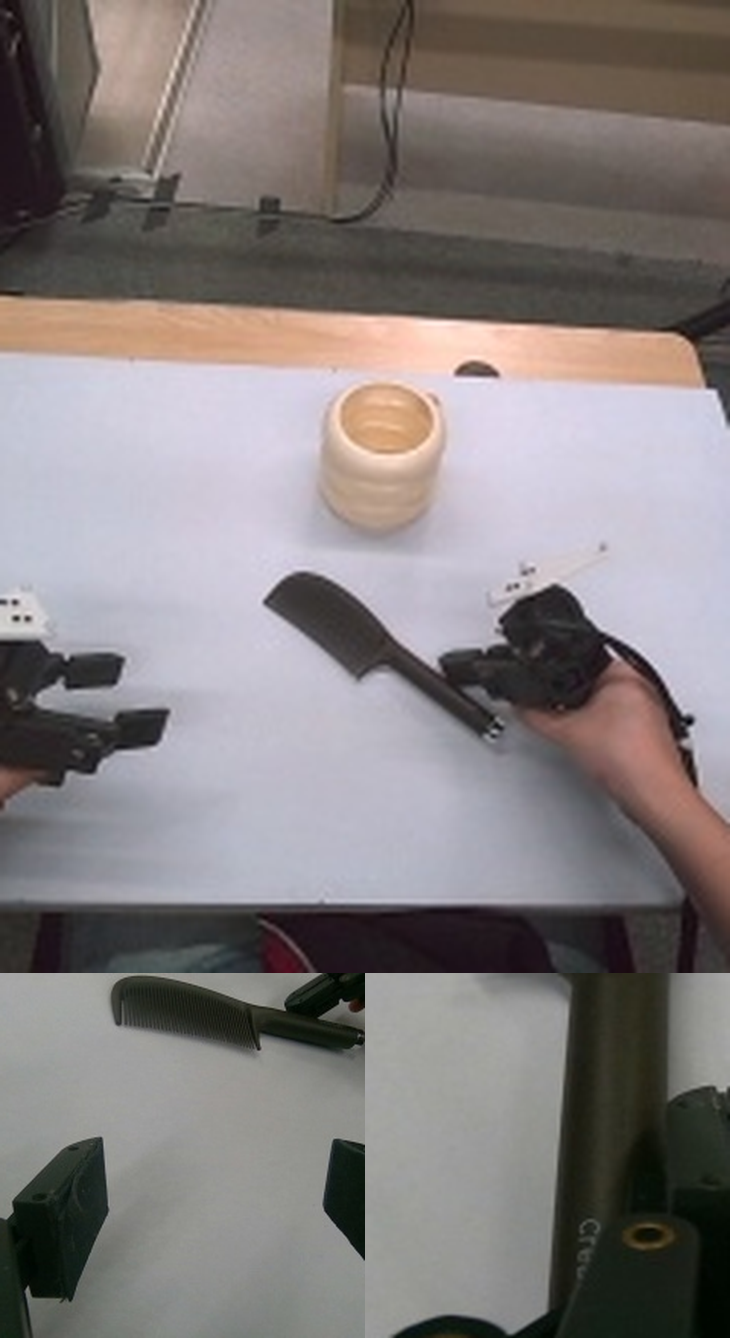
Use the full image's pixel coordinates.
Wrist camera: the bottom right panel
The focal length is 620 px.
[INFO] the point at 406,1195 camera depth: 13 centimeters
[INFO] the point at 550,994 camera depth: 13 centimeters
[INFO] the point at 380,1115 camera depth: 14 centimeters
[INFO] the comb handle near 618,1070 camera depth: 11 centimeters
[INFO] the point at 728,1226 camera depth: 7 centimeters
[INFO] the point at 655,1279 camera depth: 6 centimeters
